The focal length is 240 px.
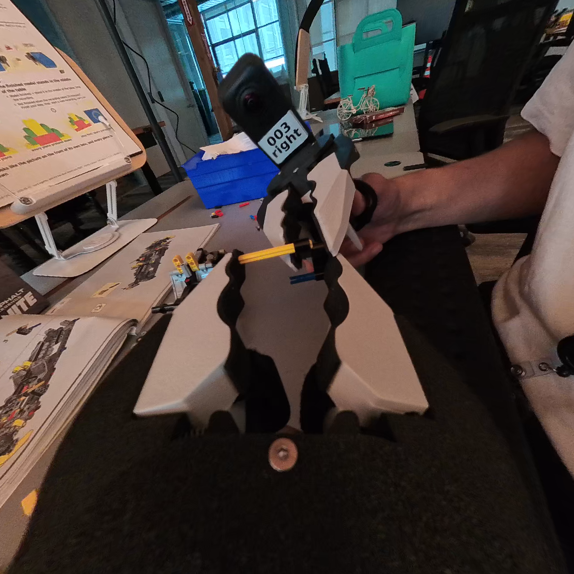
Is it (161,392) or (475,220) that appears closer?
(161,392)

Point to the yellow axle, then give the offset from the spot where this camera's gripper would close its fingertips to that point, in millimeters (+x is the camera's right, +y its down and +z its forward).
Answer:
(266,254), offset (-11, -3, -27)

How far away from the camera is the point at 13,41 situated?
395 millimetres

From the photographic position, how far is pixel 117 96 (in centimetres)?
369.5

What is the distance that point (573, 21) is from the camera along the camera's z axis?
18.20 inches

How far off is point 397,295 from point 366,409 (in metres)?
0.180

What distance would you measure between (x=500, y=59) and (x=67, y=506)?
1.382 meters

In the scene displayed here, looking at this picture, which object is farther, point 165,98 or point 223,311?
point 165,98

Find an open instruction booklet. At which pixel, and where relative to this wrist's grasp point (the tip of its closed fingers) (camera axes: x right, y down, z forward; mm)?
(61, 357), offset (-246, 91, 110)

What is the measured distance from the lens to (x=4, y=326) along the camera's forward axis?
30.1 cm

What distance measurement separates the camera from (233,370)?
7.2cm

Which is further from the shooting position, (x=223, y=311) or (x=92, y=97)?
(x=92, y=97)

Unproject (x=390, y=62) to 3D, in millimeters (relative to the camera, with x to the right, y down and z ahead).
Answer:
(444, -960, 1029)

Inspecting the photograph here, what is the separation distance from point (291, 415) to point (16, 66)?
666mm

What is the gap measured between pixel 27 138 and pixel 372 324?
0.585 metres

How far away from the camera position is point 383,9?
15.924 ft

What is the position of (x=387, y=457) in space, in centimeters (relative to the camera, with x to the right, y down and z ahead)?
(2.1, 3.5, 4.9)

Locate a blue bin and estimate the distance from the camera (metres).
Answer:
(233, 180), 0.524 metres

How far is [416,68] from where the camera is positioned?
4.401 meters

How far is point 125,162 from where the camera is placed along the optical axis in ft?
1.549

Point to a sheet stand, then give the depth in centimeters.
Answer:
(76,188), 40.8 centimeters
